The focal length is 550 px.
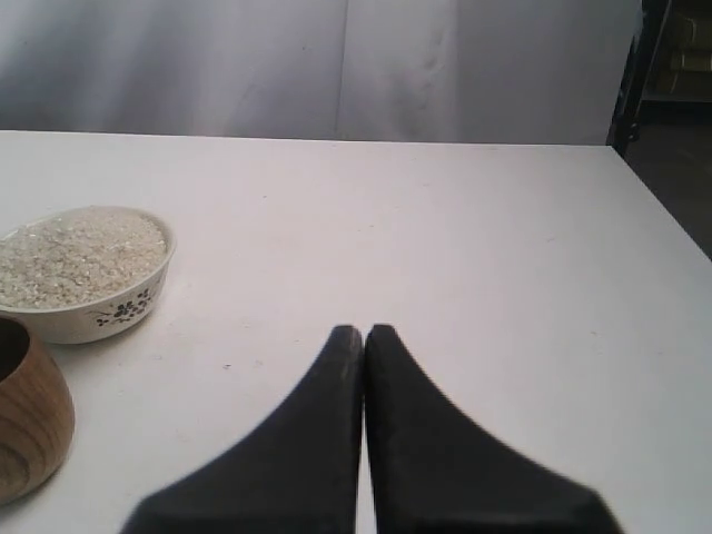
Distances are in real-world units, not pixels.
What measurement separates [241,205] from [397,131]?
1.433ft

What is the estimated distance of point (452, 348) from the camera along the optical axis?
0.384m

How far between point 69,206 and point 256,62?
0.425 metres

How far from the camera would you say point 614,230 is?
1.729 feet

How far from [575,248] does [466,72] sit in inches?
18.29

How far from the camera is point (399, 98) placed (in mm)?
882

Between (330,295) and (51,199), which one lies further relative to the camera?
(51,199)

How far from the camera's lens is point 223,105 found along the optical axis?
2.915ft

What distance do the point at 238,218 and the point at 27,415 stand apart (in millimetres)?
283

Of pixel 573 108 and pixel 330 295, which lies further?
pixel 573 108

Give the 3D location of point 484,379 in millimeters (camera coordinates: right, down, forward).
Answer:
(84, 89, 361)

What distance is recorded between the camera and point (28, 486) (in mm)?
272

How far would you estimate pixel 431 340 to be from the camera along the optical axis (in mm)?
390

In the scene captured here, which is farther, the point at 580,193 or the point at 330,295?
the point at 580,193

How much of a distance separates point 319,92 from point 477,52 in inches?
10.01

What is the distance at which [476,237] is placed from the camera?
508 millimetres

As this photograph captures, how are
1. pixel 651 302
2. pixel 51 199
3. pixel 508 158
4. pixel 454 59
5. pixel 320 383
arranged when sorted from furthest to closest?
1. pixel 454 59
2. pixel 508 158
3. pixel 51 199
4. pixel 651 302
5. pixel 320 383

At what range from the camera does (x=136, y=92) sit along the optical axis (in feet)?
2.909

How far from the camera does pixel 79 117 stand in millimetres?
898

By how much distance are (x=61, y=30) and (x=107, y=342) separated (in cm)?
65.9

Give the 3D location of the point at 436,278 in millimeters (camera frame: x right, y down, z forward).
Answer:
(67, 29, 452)

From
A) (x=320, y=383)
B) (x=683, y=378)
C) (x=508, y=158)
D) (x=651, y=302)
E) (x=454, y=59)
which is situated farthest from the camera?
(x=454, y=59)

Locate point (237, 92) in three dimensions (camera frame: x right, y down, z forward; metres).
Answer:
(-0.188, -0.241, 0.877)
